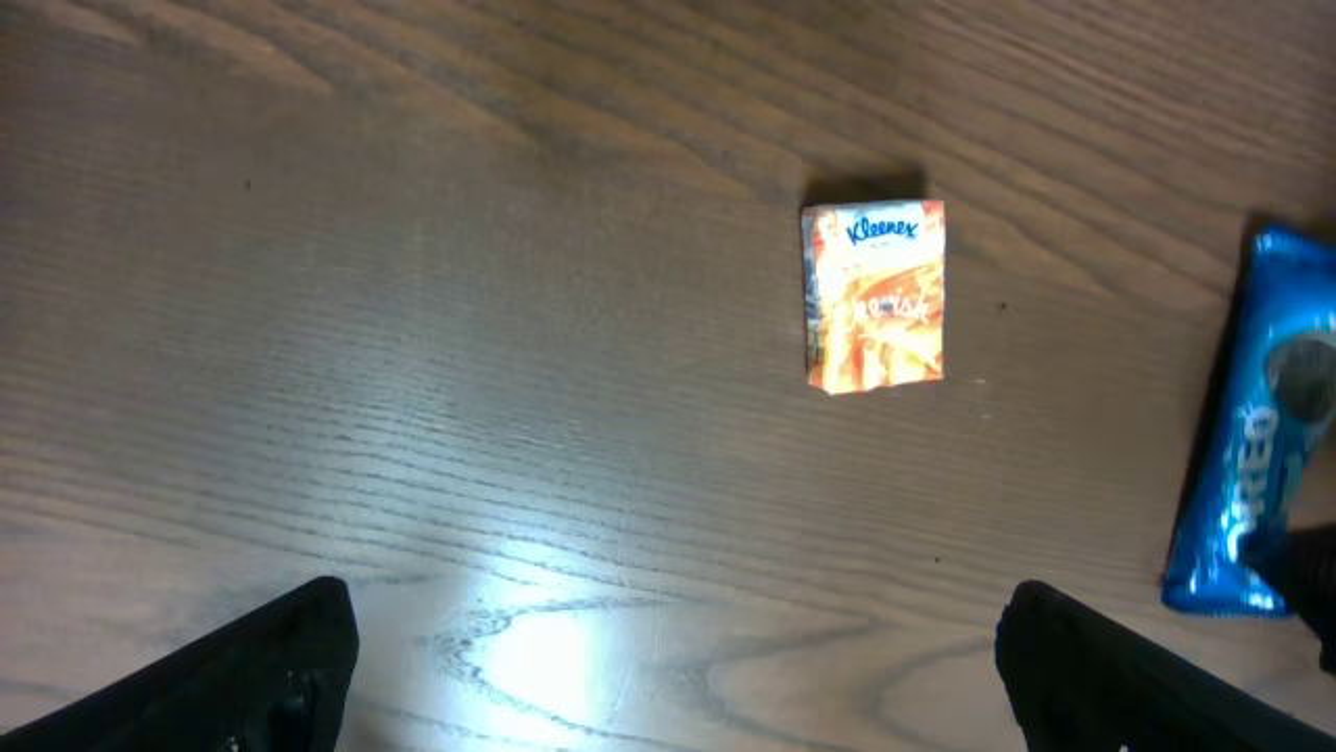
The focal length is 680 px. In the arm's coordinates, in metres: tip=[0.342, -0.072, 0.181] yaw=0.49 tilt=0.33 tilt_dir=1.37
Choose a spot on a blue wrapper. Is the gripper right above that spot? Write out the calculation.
Blue wrapper: pixel (1278, 395)
Spot straight below the gripper: (569, 368)
Gap right in the image ~ 0.342 m
Gap up in the image ~ -0.019 m
Image right, in the arm's axes = (cos(yaw), sin(yaw)) = (cos(0.49), sin(0.49)) = (0.882, 0.471)
Image up, in the arm's axes = (-sin(yaw), cos(yaw)) = (-0.471, 0.882)
Move = gap right * image right + gap up * image up = 0.342 * (0.882, 0.471) + (-0.019) * (-0.471, 0.882) = (0.311, 0.144) m
Target = tip + move = (0.342, -0.072) + (0.311, 0.144) = (0.653, 0.072) m
Length of the move = sqrt(0.311**2 + 0.144**2) = 0.343 m
Lined up (within 0.02 m)? 0.343 >= 0.02, so no
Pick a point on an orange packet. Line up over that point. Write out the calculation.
Orange packet: pixel (873, 243)
Spot straight below the gripper: (569, 368)
Gap right in the image ~ 0.115 m
Gap up in the image ~ 0.051 m
Image right, in the arm's axes = (cos(yaw), sin(yaw)) = (cos(0.49), sin(0.49)) = (0.882, 0.471)
Image up, in the arm's axes = (-sin(yaw), cos(yaw)) = (-0.471, 0.882)
Move = gap right * image right + gap up * image up = 0.115 * (0.882, 0.471) + 0.051 * (-0.471, 0.882) = (0.077, 0.099) m
Target = tip + move = (0.342, -0.072) + (0.077, 0.099) = (0.419, 0.027) m
Length of the move = sqrt(0.077**2 + 0.099**2) = 0.125 m
Lined up before the move (within 0.02 m)? 0.125 >= 0.02, so no
